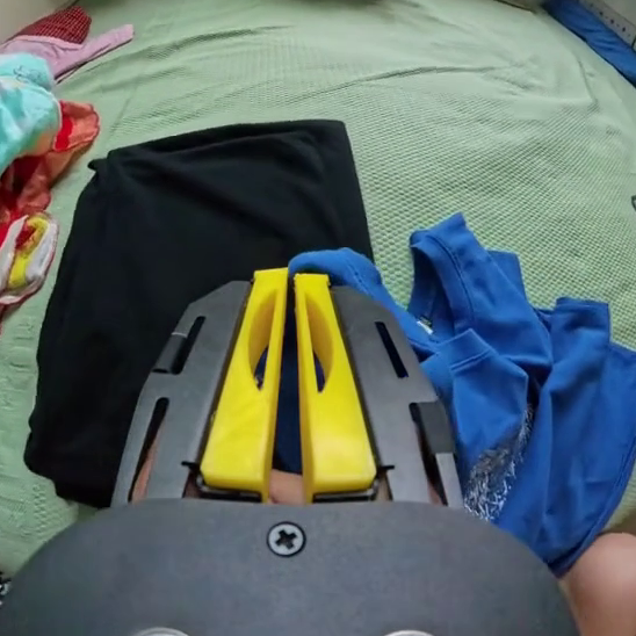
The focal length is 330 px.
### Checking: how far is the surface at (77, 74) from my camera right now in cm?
55.3 centimeters

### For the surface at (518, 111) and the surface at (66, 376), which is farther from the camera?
the surface at (518, 111)

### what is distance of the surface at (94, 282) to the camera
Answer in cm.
25.6 centimeters

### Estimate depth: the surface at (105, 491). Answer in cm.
21.2 centimeters

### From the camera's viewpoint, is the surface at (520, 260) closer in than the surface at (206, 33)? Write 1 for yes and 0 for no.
1

